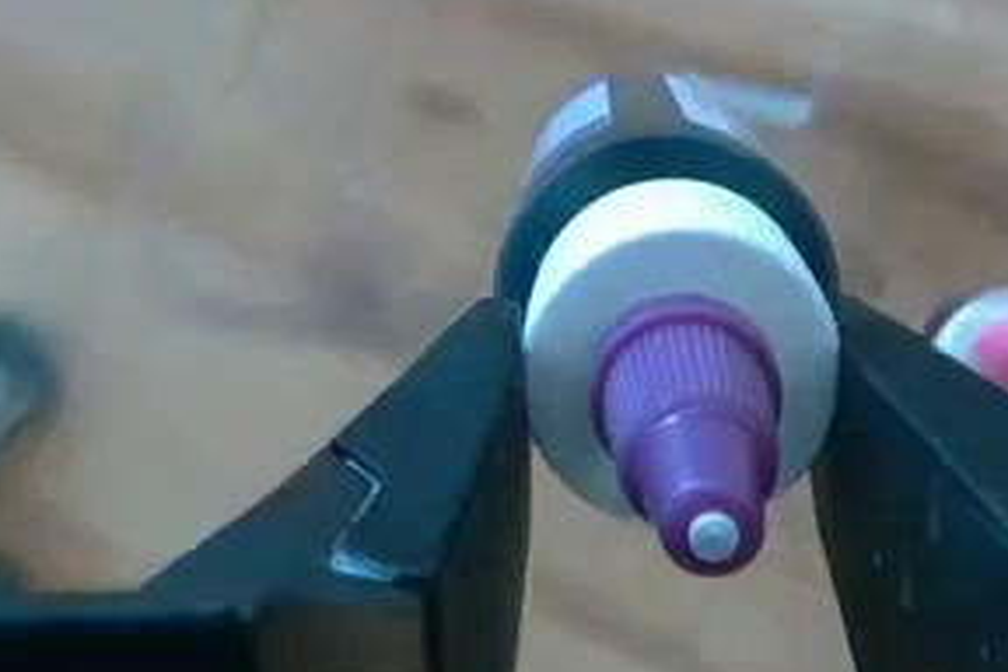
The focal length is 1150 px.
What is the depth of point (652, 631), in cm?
33.3
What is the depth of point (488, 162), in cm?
37.4
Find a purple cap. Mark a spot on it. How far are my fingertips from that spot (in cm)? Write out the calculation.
Where the fingertips would meet: at (695, 366), depth ≈ 10.9 cm
Purple cap: at (684, 362), depth ≈ 8.8 cm
Forward = object depth - fingertip depth = 8.8 - 10.9 = -2.1 cm
Right of the fingertips ≈ -0.3 cm
Down from the fingertips ≈ -0.4 cm
Distance = √(forward² + right² + down²) = √((-2.1)² + (-0.3)² + (-0.4)²) = 2.2 cm
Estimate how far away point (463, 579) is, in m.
0.069
